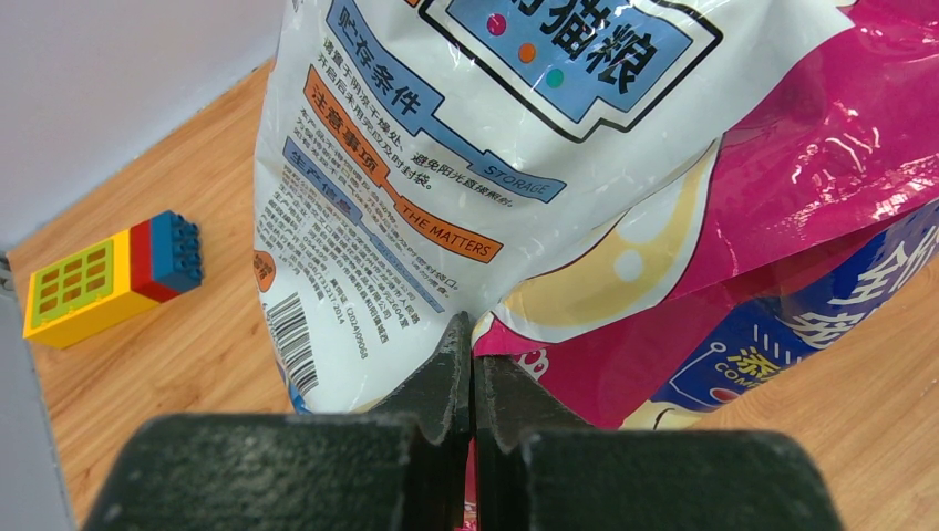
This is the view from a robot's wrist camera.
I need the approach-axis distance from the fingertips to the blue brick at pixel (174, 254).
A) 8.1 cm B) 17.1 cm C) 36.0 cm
B) 17.1 cm
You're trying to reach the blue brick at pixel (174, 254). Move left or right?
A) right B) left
B) left
